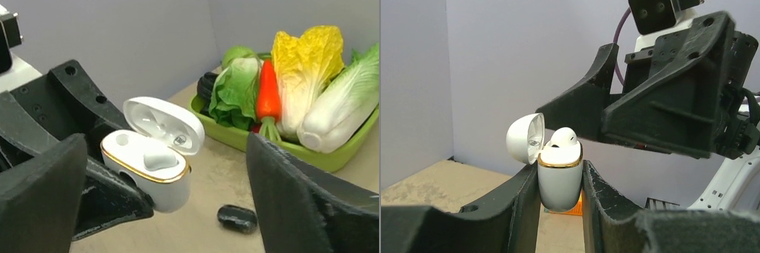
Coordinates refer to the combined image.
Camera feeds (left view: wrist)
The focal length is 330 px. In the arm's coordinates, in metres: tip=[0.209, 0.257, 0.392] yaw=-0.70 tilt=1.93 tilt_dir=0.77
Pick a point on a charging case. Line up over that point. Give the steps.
Charging case: at (145, 175)
Going straight down, the gripper lands at: (175, 170)
Error right in the picture ≈ -0.014 m
Error up in the picture ≈ -0.002 m
Picture right, in the arm's axes = (cos(yaw), sin(yaw)) = (cos(-0.70), sin(-0.70)) = (0.765, -0.644)
Picture up, in the arm's axes = (-sin(yaw), cos(yaw)) = (0.644, 0.765)
Move = error right × picture right + error up × picture up = -0.014 × (0.765, -0.644) + (-0.002) × (0.644, 0.765) = (-0.012, 0.007) m
Target = tip + move = (0.209, 0.257) + (-0.012, 0.007) = (0.197, 0.264) m
Length of the move = √((-0.012)² + 0.007²) = 0.014 m
Lined up before moving (within 0.02 m)? 0.014 < 0.02, so yes
